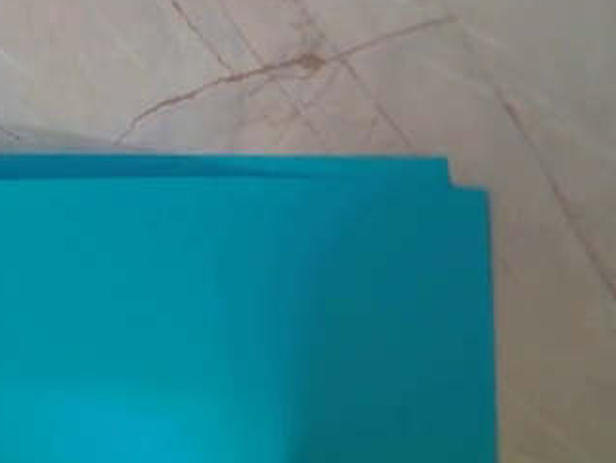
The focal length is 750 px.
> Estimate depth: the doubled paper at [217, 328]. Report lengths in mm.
Close to 86 mm.
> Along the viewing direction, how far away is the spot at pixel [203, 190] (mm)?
About 79 mm.
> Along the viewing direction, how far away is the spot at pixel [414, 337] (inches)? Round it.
3 in from the camera.
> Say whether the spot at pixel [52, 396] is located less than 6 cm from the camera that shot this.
no
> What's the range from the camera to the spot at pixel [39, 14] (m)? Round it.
Estimated at 0.09 m.
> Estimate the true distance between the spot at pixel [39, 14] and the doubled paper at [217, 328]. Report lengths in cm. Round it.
~4 cm
